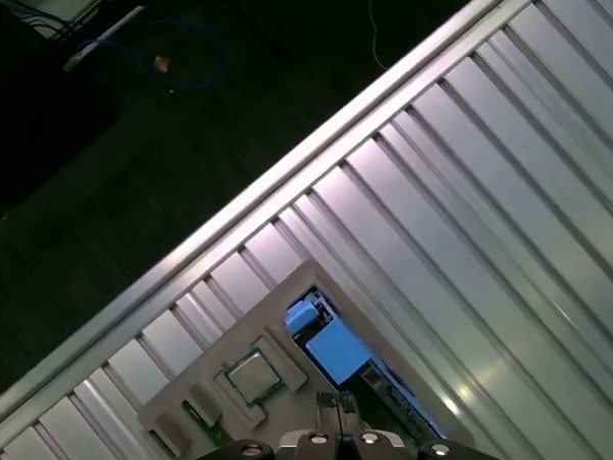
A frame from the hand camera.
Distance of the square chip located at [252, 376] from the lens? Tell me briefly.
I'd estimate 13.0 inches.
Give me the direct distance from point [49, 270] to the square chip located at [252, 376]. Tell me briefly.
Somewhere around 42.3 inches.
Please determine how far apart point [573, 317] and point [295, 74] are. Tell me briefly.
I get 40.4 inches.
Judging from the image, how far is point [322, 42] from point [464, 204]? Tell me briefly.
Best guess: 39.1 inches.
